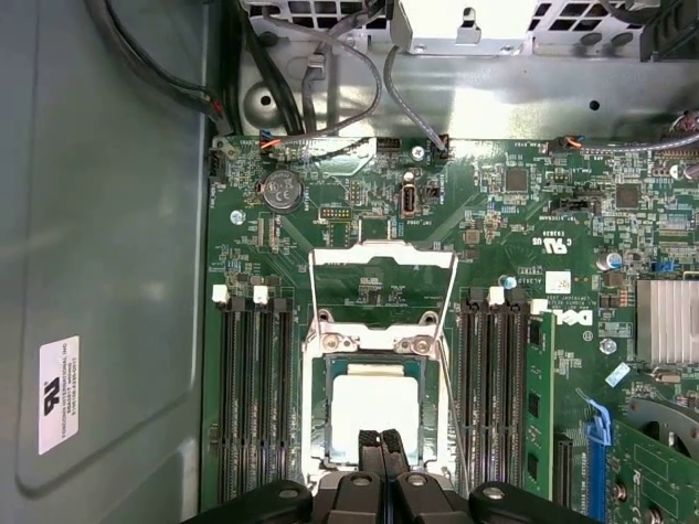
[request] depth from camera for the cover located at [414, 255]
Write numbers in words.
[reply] eighteen centimetres
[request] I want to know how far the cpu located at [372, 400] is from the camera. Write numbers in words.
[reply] twenty-two centimetres
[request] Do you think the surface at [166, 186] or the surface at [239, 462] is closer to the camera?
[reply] the surface at [166, 186]
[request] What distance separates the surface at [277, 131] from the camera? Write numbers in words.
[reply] twenty-five centimetres
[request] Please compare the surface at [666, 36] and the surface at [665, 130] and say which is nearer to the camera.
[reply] the surface at [666, 36]
